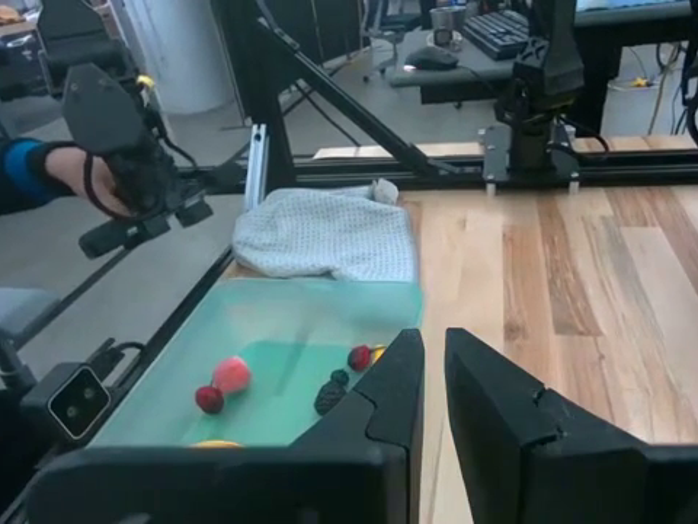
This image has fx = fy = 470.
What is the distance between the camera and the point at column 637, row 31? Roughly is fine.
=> roughly 34 inches
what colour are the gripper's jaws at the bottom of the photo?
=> black
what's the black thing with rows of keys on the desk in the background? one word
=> keyboard
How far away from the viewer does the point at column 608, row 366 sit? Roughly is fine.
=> roughly 14 inches
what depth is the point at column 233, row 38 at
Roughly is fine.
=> roughly 24 inches
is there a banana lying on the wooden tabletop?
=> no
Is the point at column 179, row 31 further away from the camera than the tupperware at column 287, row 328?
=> yes
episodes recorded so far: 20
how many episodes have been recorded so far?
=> 20 episodes
